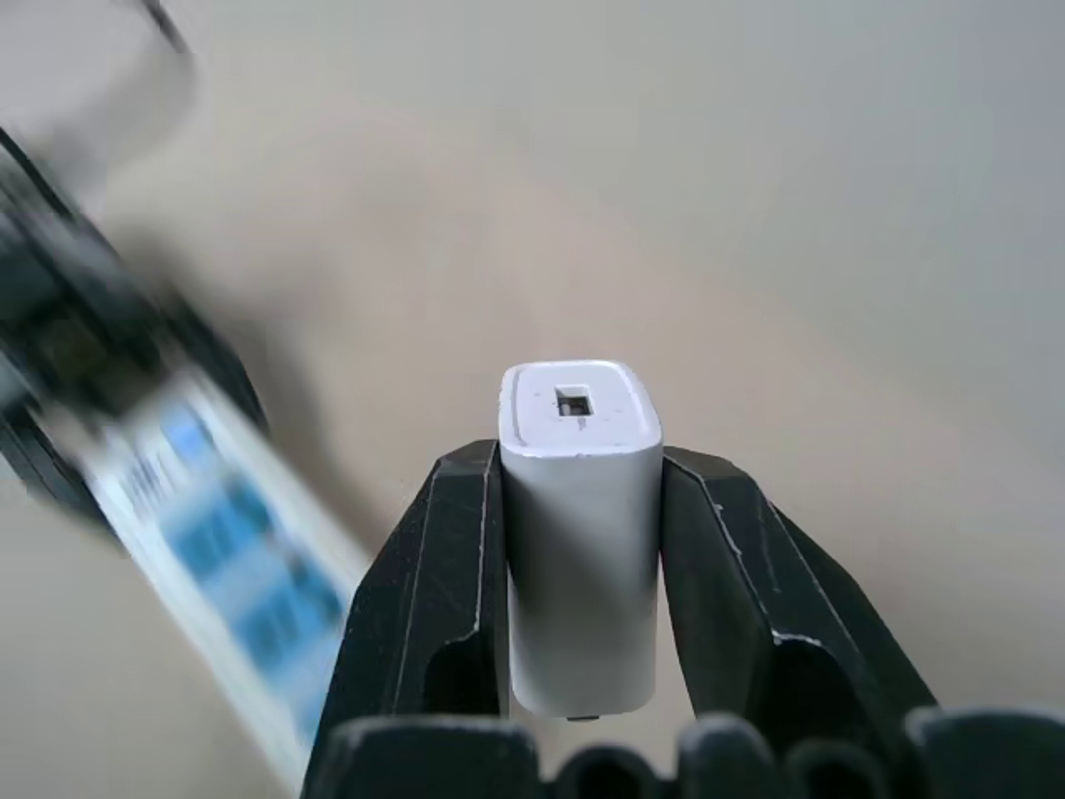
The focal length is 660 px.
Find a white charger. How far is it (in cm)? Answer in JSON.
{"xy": [581, 533], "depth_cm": 8.7}
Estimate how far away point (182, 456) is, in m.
0.260
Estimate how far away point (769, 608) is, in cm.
6.3
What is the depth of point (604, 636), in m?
0.093
